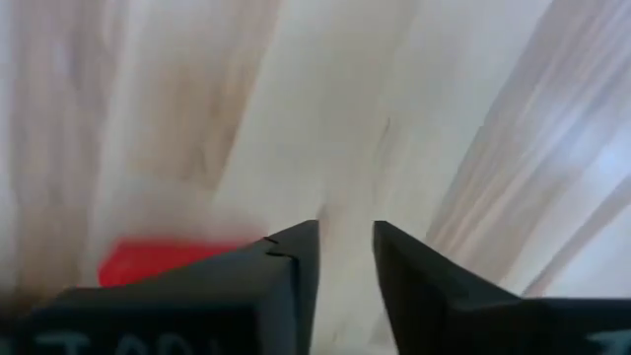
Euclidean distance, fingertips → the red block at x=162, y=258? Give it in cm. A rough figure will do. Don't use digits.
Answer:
Nine centimetres
